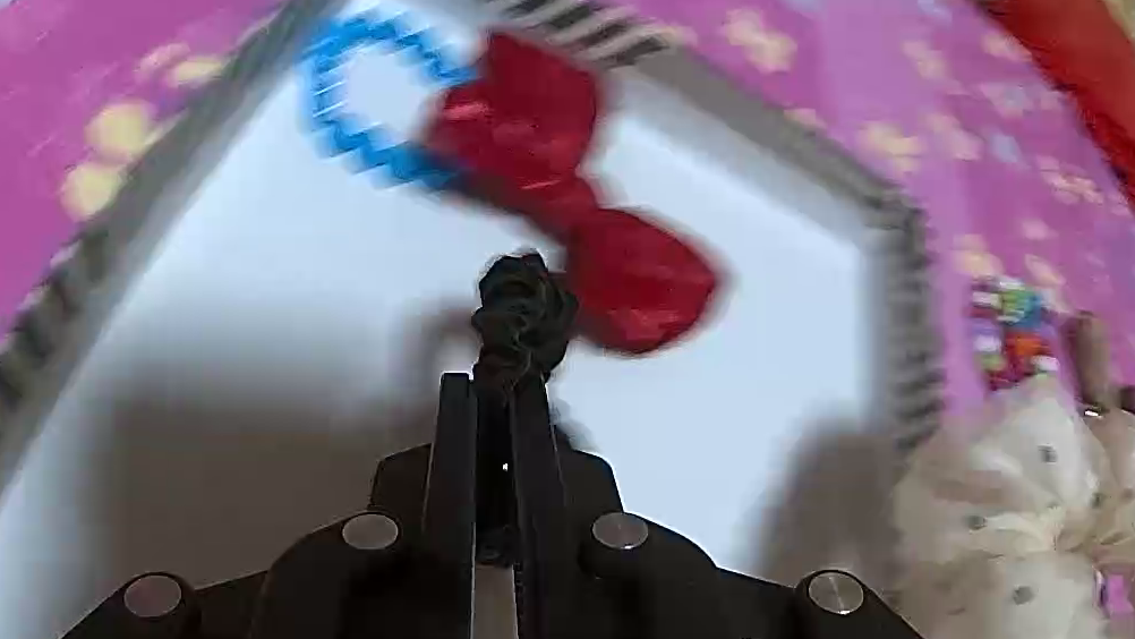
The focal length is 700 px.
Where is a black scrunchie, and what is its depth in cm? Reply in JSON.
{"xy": [522, 322], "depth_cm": 13.2}
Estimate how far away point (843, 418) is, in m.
0.208
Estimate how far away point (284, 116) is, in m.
0.195
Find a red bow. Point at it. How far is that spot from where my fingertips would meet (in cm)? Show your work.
Where the fingertips would meet: pixel (483, 414), depth ≈ 13.1 cm
Red bow: pixel (515, 127), depth ≈ 19.7 cm
Forward = object depth − fingertip depth = 19.7 − 13.1 = 6.6 cm
Right of the fingertips ≈ 0.9 cm
Down from the fingertips ≈ -6.4 cm
Distance = √(forward² + right² + down²) = √(6.6² + 0.9² + (-6.4)²) = 9.2 cm
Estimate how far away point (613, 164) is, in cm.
22.9
